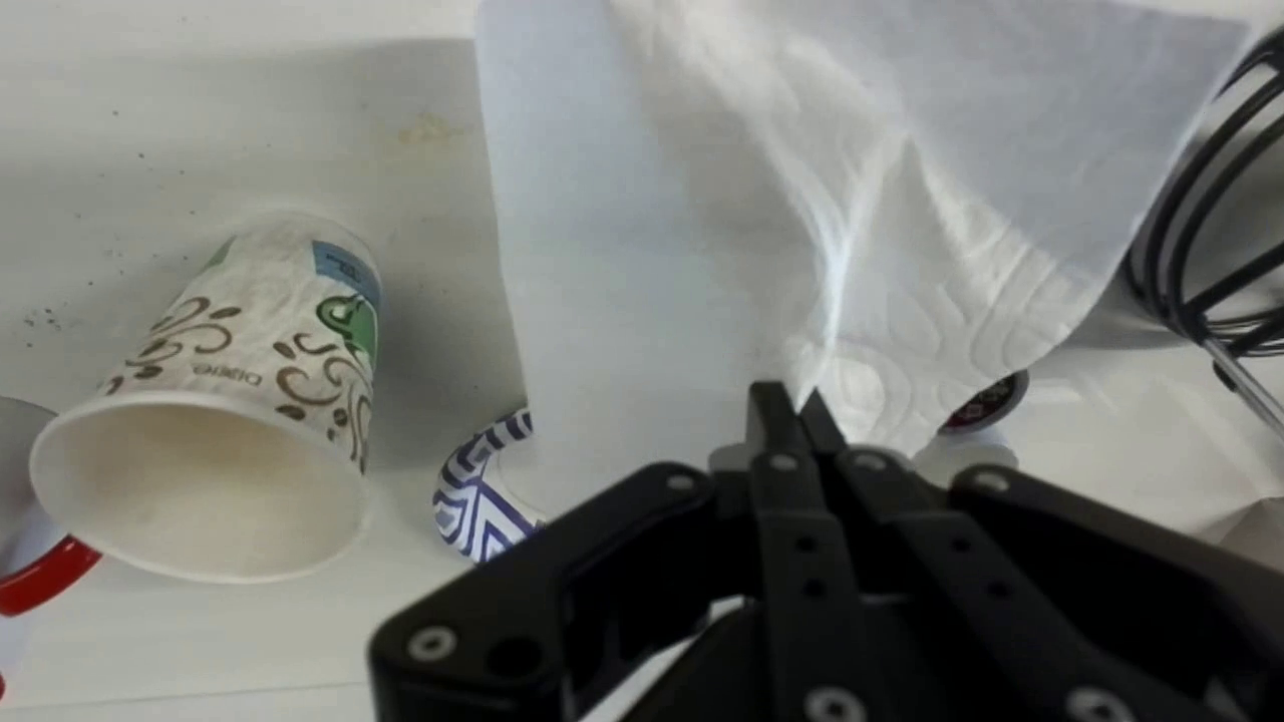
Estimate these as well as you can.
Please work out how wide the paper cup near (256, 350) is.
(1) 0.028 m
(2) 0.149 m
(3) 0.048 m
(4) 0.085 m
4
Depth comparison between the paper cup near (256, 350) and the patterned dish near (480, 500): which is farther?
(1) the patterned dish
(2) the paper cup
1
